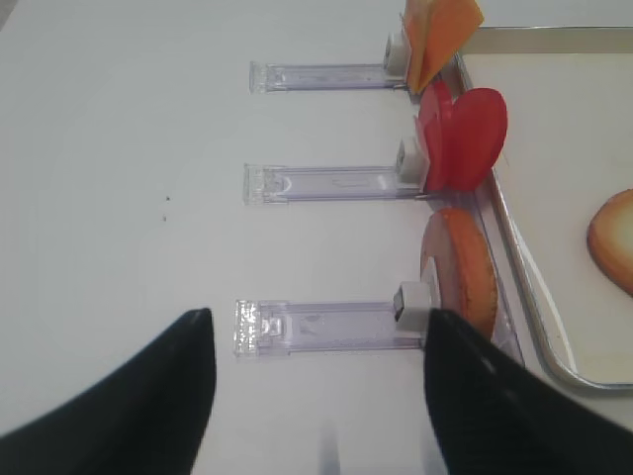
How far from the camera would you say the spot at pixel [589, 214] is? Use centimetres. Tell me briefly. The spot at pixel [589, 214] sits 38.7 cm from the camera.
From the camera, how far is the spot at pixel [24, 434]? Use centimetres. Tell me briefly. Measured from the camera, the spot at pixel [24, 434] is 6.7 cm away.
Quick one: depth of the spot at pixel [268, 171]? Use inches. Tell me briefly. The camera is separated from the spot at pixel [268, 171] by 16.3 in.
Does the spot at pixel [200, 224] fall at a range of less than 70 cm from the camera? yes
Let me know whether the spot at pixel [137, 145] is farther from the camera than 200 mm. yes
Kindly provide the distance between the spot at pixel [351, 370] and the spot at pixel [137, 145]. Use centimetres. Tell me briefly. From the spot at pixel [351, 370] to the spot at pixel [137, 145] it is 27.1 cm.
